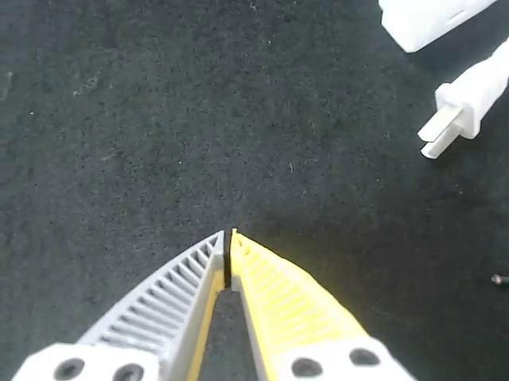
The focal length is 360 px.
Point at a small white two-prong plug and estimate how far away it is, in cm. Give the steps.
Pixel: (465, 99)
Opposite edges: (428, 158), (492, 55)
Span in the image = √((492 − 428)² + (158 − 55)²) = 121 px
True span ≈ 4.3 cm
Depth = focal length × true span ÷ span in the image = 360 × 4.3 ÷ 121 = 12.8 cm
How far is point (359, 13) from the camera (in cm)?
15.2
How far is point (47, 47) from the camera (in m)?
0.170
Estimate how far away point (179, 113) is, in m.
0.156
